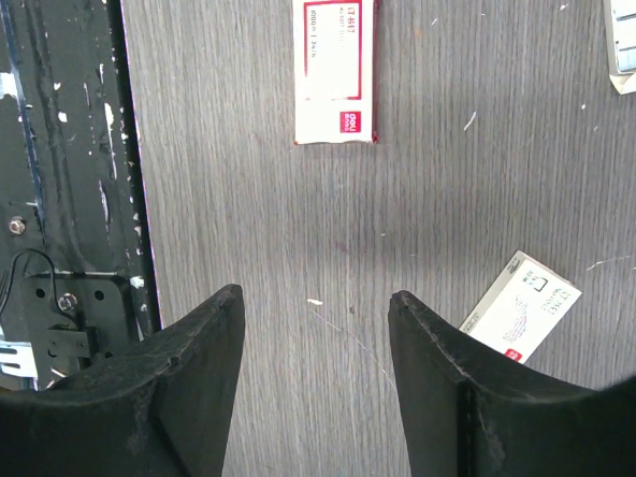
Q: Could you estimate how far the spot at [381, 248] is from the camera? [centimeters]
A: 24.6
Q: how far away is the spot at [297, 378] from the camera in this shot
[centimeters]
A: 27.5
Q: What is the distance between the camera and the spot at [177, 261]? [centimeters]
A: 27.0
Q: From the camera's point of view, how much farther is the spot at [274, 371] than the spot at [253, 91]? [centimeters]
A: 3.8
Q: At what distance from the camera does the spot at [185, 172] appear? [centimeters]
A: 25.6
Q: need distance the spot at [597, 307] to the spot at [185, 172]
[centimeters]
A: 22.8
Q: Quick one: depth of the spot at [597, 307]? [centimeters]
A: 23.3
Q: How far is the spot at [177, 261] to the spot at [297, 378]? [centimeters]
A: 9.8
